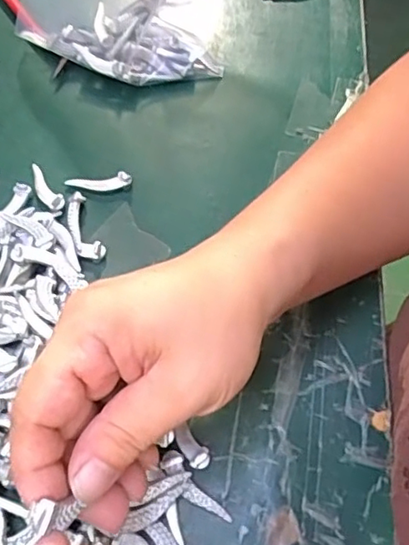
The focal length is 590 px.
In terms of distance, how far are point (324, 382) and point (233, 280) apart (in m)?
0.098

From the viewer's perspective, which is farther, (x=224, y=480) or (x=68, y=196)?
(x=68, y=196)

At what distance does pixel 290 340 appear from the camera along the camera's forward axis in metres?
0.302

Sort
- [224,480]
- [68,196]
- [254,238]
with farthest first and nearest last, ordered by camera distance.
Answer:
[68,196]
[224,480]
[254,238]

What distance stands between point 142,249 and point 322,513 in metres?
0.161

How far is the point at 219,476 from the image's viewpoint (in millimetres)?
271

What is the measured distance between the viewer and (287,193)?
257mm

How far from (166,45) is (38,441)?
0.281 meters

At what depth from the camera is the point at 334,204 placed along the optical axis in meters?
0.252

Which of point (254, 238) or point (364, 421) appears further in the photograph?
point (364, 421)

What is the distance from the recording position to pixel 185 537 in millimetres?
260

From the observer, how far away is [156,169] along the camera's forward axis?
1.174 ft

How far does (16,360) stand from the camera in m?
0.282

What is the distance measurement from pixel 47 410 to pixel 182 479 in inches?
3.60

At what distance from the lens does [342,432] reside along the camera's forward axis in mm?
280

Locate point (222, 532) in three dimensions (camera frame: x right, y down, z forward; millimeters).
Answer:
(8, 111, 261)

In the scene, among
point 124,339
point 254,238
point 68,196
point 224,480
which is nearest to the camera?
point 124,339

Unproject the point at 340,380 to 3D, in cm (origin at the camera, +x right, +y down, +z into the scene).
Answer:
(6.5, 5.2, 29.2)

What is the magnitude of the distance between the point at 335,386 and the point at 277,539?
74mm

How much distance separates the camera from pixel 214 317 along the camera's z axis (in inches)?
8.33

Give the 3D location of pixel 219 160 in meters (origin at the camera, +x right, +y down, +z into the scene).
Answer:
(0.009, -0.068, 0.360)

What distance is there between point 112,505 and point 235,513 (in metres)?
0.067
